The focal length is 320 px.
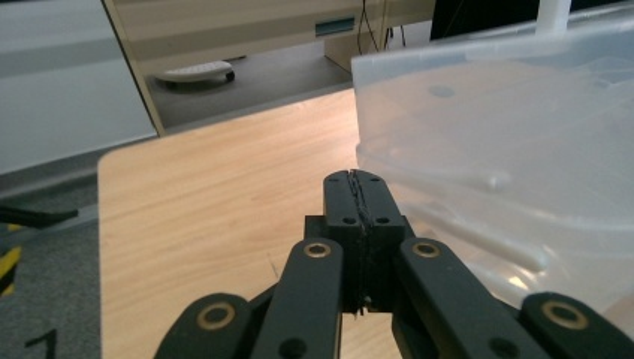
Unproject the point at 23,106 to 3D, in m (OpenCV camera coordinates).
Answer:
(-1.022, -0.249, 1.121)

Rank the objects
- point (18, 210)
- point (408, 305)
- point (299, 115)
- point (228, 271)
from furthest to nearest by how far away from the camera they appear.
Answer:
point (18, 210)
point (299, 115)
point (228, 271)
point (408, 305)

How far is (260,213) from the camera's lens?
363 mm

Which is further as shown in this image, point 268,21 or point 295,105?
point 268,21

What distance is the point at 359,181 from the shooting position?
10.9 centimetres

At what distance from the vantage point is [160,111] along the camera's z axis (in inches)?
65.00

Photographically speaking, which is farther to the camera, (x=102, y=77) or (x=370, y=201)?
(x=102, y=77)

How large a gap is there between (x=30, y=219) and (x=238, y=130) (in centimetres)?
101.9

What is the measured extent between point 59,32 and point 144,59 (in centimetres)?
25.8

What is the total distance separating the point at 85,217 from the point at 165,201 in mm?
992

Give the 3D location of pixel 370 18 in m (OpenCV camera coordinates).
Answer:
(0.263, -0.777, 1.571)

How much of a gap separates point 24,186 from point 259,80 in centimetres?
120.5

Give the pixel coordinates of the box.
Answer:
(509,135)

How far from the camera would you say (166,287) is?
0.296 meters

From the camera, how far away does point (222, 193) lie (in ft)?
1.267

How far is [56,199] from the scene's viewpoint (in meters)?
1.212

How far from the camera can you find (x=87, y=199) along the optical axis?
1.216 meters

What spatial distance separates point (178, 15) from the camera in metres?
1.202
